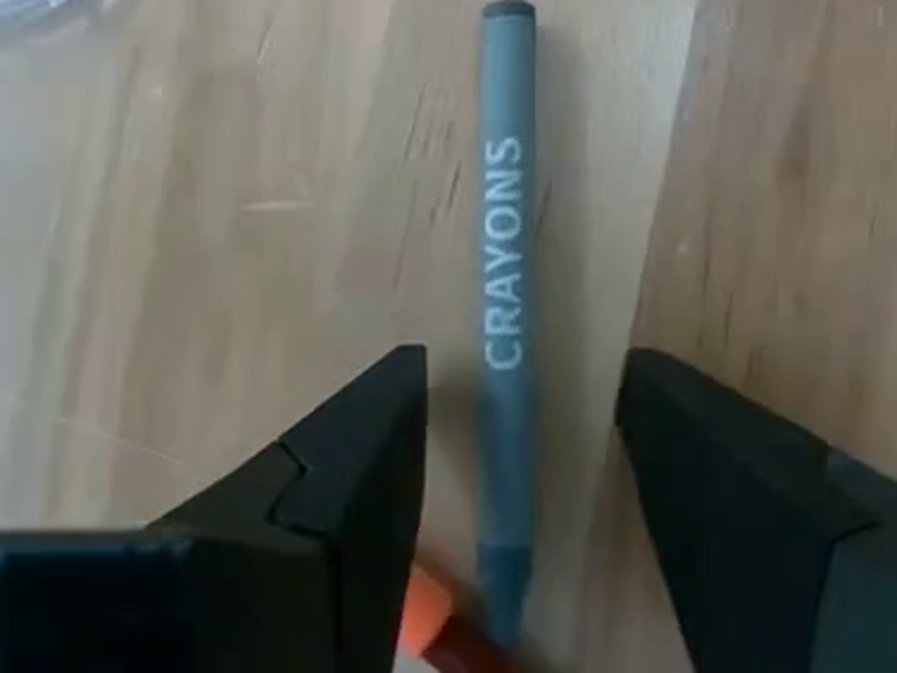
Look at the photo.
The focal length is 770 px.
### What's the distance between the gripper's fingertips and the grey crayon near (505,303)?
About 1.8 cm from the grey crayon near (505,303).

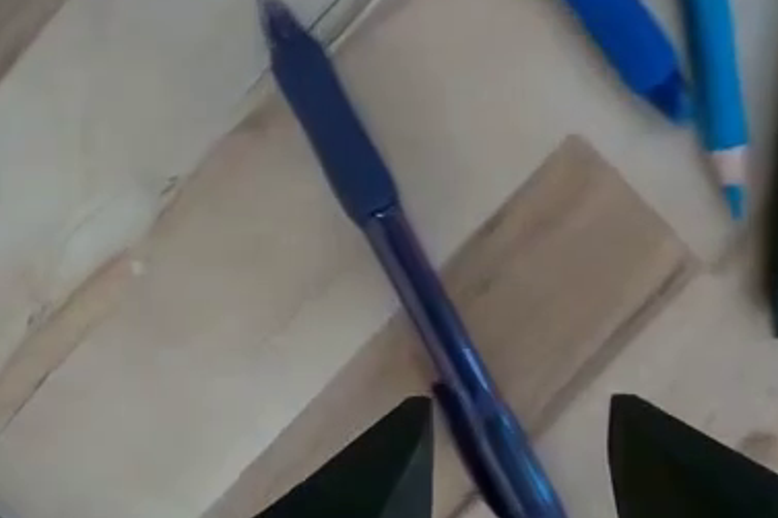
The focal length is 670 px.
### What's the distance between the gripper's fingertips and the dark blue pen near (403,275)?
About 4.6 cm from the dark blue pen near (403,275).

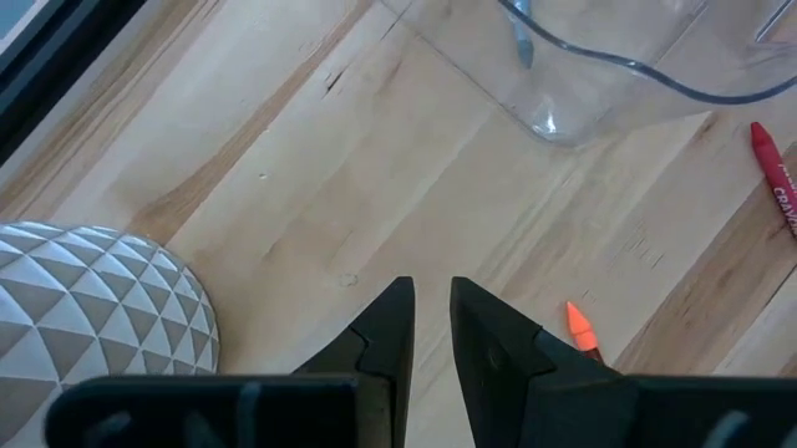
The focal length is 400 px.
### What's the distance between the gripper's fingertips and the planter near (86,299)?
About 11.4 cm from the planter near (86,299).

